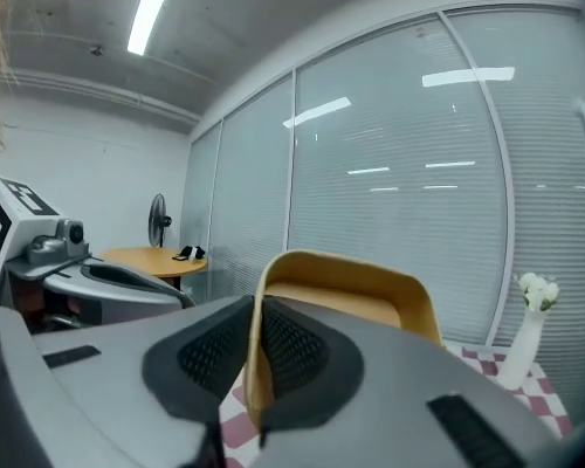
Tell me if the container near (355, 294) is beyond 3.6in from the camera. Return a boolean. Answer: true
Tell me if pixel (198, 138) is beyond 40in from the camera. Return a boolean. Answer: true
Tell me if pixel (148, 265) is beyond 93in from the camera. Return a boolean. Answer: false
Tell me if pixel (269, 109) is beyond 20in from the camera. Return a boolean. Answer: true
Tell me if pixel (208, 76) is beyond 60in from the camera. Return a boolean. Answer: true
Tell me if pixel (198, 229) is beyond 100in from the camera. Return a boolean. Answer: false
